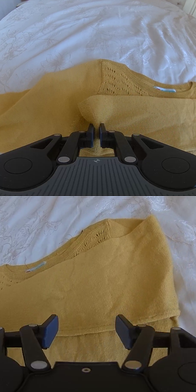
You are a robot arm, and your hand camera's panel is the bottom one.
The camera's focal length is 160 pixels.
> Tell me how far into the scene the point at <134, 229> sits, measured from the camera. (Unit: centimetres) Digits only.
22.1
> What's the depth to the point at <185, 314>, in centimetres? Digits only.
16.7
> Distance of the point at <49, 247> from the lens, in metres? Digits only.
0.291
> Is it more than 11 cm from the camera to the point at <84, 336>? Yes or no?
yes
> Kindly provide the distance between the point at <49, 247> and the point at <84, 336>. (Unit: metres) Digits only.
0.188
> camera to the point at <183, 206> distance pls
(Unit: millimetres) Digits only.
212
